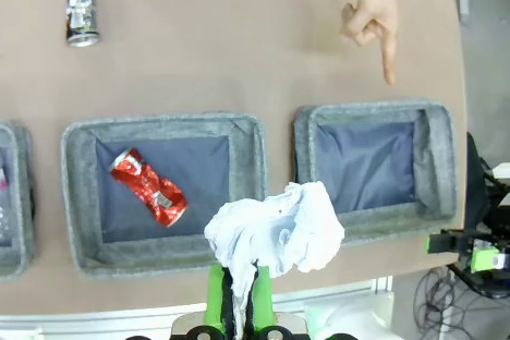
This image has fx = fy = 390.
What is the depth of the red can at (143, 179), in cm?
56.7
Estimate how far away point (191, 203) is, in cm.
62.5
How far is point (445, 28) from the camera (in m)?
0.691
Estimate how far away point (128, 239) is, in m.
0.613
